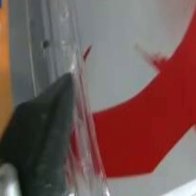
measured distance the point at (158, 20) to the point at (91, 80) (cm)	8.1
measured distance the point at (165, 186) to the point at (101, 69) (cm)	10.6
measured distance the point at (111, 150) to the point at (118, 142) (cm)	0.8
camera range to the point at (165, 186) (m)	0.255
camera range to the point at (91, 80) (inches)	12.0
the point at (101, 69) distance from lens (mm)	304
